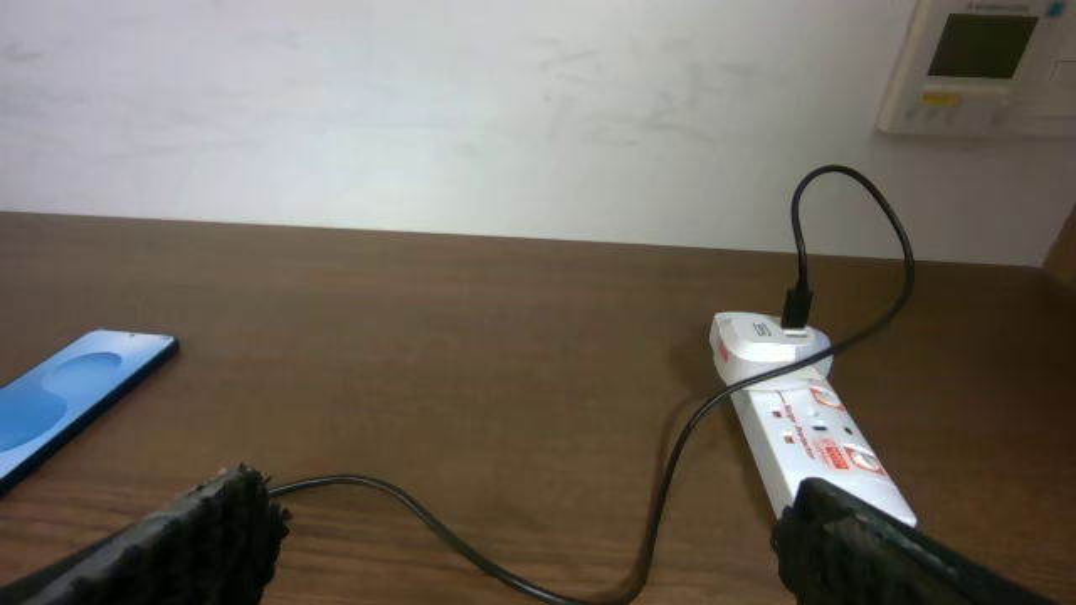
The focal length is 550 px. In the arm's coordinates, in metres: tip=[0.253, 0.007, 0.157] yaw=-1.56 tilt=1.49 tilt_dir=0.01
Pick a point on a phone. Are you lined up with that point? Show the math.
Phone: pixel (54, 400)
Where the gripper would land if it went straight down: below the picture
Gap right in the picture: about -0.307 m
Gap up in the picture: about 0.203 m
Picture right, in the arm's axes = (cos(yaw), sin(yaw)) = (cos(-1.56), sin(-1.56)) = (0.011, -1.000)
Picture up, in the arm's axes = (-sin(yaw), cos(yaw)) = (1.000, 0.011)
Move = gap right * picture right + gap up * picture up = -0.307 * (0.011, -1.000) + 0.203 * (1.000, 0.011) = (0.200, 0.309) m
Target = tip + move = (0.253, 0.007) + (0.200, 0.309) = (0.453, 0.316) m
Length of the move = sqrt(0.200^2 + 0.309^2) = 0.368 m
Lined up (within 0.02 m)? 0.368 >= 0.02, so no
